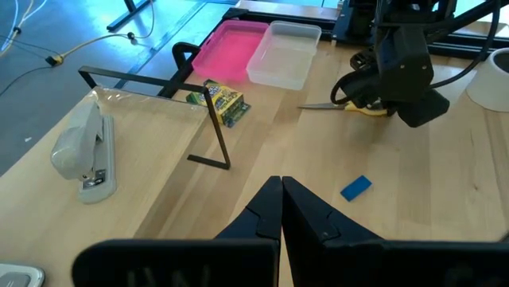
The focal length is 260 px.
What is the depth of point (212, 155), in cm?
47.2
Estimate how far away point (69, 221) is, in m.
0.25
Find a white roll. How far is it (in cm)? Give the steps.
Location: (488, 86)
Edges: (487, 58), (487, 108)
Apparent size = 108 - 58 = 50 px
Real size ≈ 9.3 cm
Depth = focal length × real size / apparent size = 260 × 9.3 / 50 = 48.4 cm
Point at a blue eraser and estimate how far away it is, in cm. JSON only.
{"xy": [361, 183], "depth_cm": 41.4}
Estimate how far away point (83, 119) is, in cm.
27.7
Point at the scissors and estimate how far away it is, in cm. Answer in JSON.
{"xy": [375, 111], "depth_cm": 49.8}
